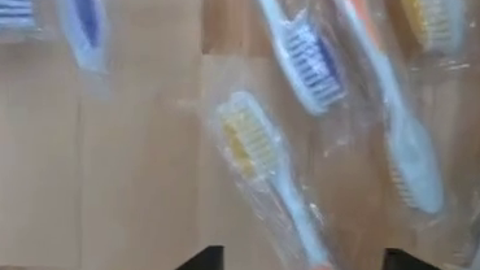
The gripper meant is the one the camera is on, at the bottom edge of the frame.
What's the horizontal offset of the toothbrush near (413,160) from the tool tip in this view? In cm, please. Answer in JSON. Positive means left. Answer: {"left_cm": -4.0}
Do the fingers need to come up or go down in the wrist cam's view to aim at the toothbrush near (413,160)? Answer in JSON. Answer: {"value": "up"}
